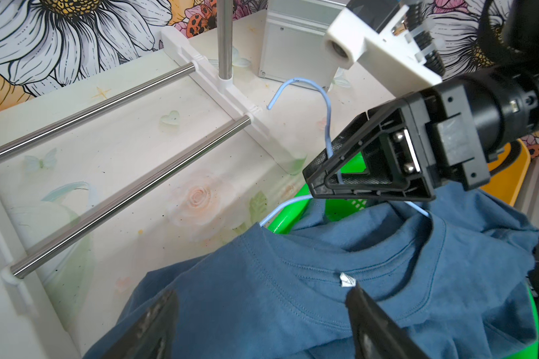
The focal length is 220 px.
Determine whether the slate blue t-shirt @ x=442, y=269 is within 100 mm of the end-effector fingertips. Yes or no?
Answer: no
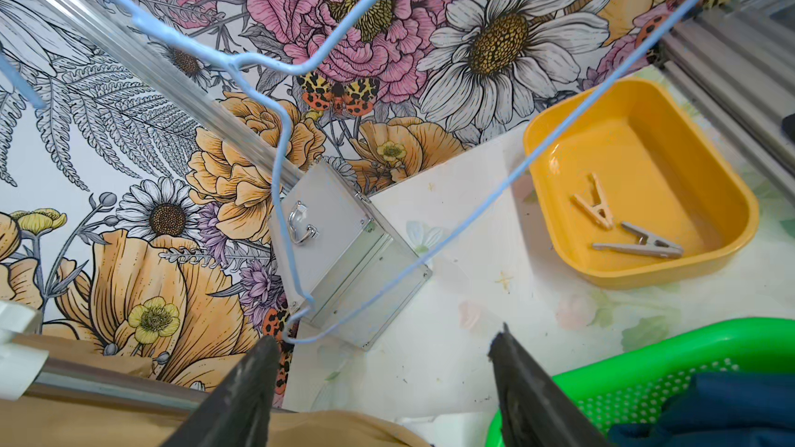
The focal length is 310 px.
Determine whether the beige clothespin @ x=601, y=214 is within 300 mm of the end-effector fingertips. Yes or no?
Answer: no
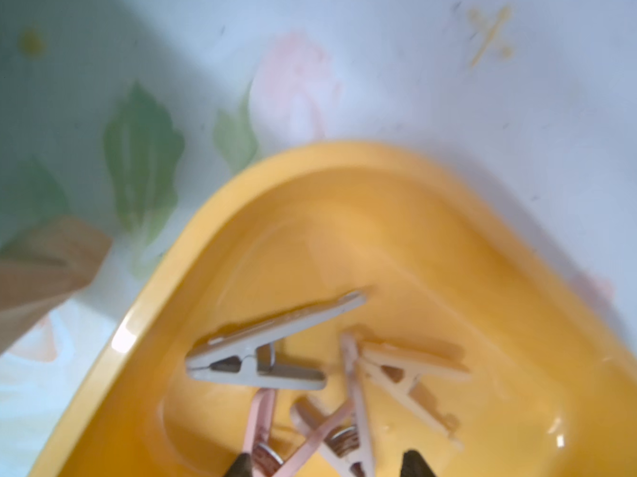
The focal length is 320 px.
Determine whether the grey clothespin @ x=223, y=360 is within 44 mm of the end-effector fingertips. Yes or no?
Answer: no
